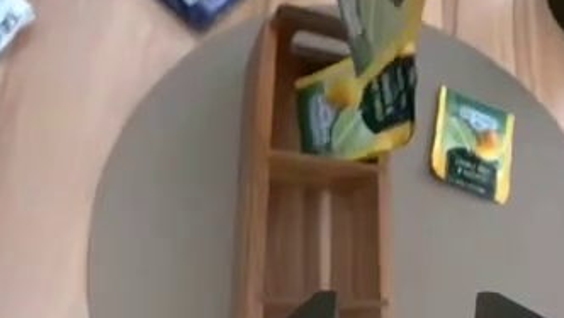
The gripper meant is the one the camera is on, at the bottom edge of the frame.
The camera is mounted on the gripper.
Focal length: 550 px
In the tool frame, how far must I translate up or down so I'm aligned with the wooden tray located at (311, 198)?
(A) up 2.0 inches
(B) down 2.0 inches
B
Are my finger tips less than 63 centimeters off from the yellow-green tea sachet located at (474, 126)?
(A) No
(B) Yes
B
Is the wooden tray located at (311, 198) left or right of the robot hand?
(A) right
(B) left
B
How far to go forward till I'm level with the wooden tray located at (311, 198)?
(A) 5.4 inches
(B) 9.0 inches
B
